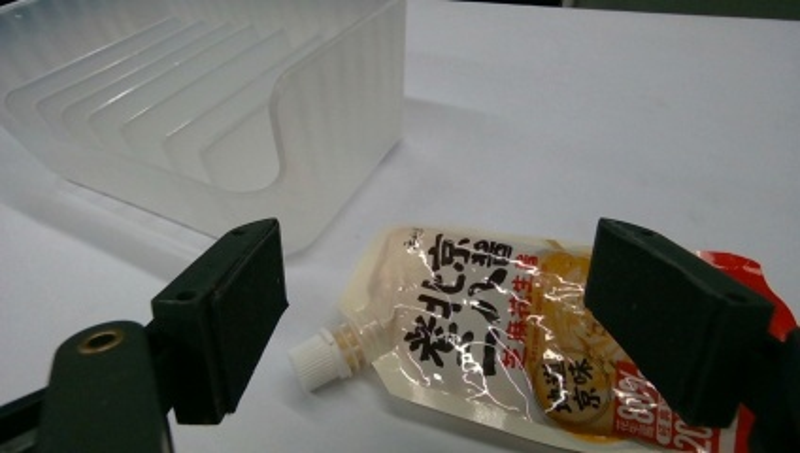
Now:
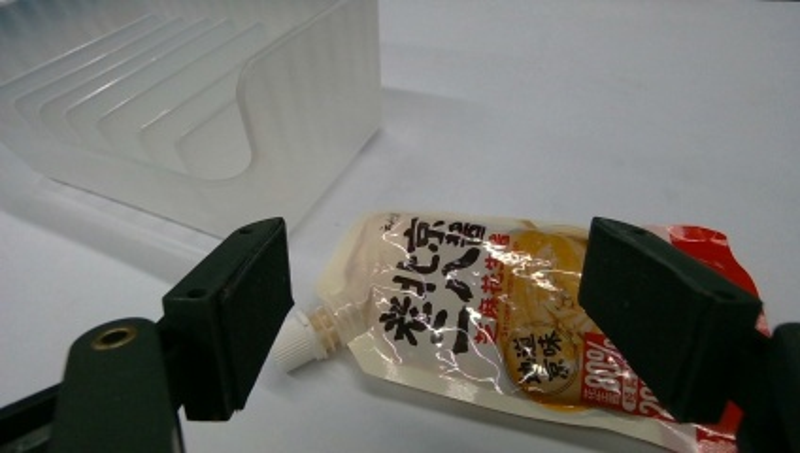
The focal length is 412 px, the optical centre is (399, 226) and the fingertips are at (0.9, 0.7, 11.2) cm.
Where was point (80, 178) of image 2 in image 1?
[97, 181]
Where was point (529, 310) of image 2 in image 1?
[558, 335]
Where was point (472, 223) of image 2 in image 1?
[498, 242]
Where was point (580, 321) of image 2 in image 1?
[611, 349]
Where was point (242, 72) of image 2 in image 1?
[276, 85]
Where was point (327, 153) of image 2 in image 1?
[350, 166]
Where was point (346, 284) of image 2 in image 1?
[370, 301]
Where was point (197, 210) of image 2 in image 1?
[218, 219]
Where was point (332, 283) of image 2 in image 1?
[355, 299]
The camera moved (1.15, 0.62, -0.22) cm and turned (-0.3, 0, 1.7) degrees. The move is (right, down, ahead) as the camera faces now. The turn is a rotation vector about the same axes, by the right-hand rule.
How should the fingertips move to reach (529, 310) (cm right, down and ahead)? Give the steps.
Same point in image 1: (558, 335)
Lens distortion: small
Corrected for the turn = (558, 335) rotated by (0.3, 0, -1.7) degrees = (561, 328)
Parallax in x = 561 − 529 = 32 px
Pixels from centre = 561 − 399 = 162 px
Depth = (focal length × move right − pixels from centre × move ahead) ÷ parallax = (412 × 1.15 − 162 × (-0.22)) ÷ 32 = (473.8 − (-35.64)) ÷ 32 = 509.44 ÷ 32 = 15.9 cm
Right of the camera = (x − centre x) × depth ÷ focal length = (529 − 399) × 15.9 ÷ 412 = 5.0 cm
Down from the camera = (y − centre y) × depth ÷ focal length = (310 − 226) × 15.9 ÷ 412 = 3.2 cm
Offset = (right, down, depth) − fingertips = (5.0, 3.2, 15.9) − (0.9, 0.7, 11.2) = (4.1, 2.5, 4.7) cm
If I closed now, would that point be between the fingertips? no
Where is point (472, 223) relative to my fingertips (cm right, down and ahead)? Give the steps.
Same point in image 1: (498, 242)
Lens distortion: small
Corrected for the turn = (498, 242) rotated by (0.3, 0, -1.7) degrees = (498, 237)
Parallax in x = 498 − 472 = 26 px
Pixels from centre = 498 − 399 = 99 px
Depth = (focal length × move right − pixels from centre × move ahead) ÷ parallax = (412 × 1.15 − 99 × (-0.22)) ÷ 26 = (473.8 − (-21.78)) ÷ 26 = 495.58 ÷ 26 = 19.1 cm
Right of the camera = (x − centre x) × depth ÷ focal length = (472 − 399) × 19.1 ÷ 412 = 3.4 cm
Down from the camera = (y − centre y) × depth ÷ focal length = (223 − 226) × 19.1 ÷ 412 = -0.1 cm
Offset = (right, down, depth) − fingertips = (3.4, -0.1, 19.1) − (0.9, 0.7, 11.2) = (2.5, -0.8, 7.9) cm
If I closed now, would that point be between the fingertips? no
